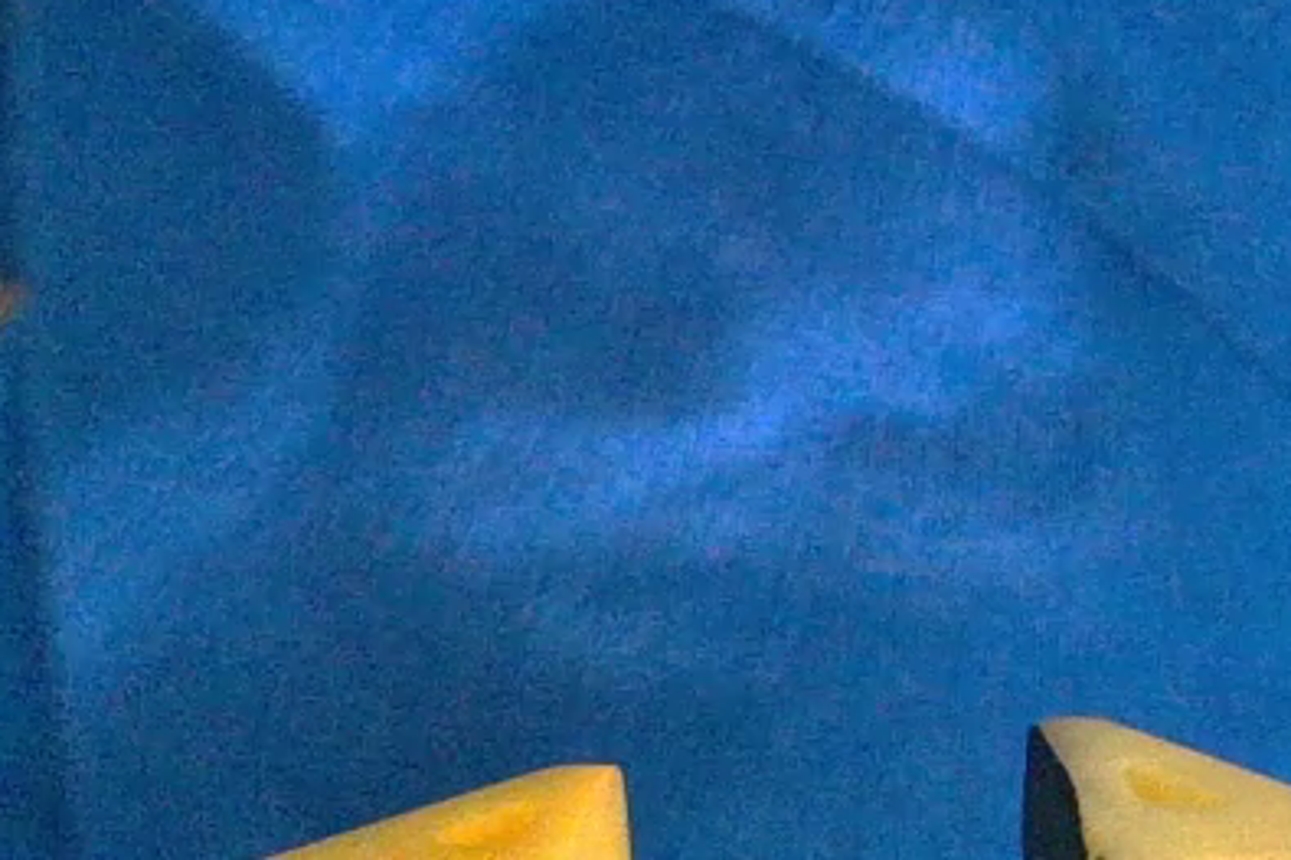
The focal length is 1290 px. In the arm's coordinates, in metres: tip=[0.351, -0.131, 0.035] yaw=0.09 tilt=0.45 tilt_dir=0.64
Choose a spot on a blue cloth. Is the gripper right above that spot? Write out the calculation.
Blue cloth: pixel (805, 161)
Going straight down, the gripper lands at: (735, 662)
Offset right in the image ≈ 0.008 m
Offset up in the image ≈ 0.042 m
Image right, in the arm's axes = (cos(yaw), sin(yaw)) = (cos(0.09), sin(0.09)) = (0.996, 0.090)
Image up, in the arm's axes = (-sin(yaw), cos(yaw)) = (-0.090, 0.996)
Move = offset right × image right + offset up × image up = 0.008 × (0.996, 0.090) + 0.042 × (-0.090, 0.996) = (0.004, 0.043) m
Target = tip + move = (0.351, -0.131) + (0.004, 0.043) = (0.355, -0.088) m
Length of the move = √(0.004² + 0.043²) = 0.043 m
Lined up (within 0.02 m)? 0.043 ≥ 0.02, so no
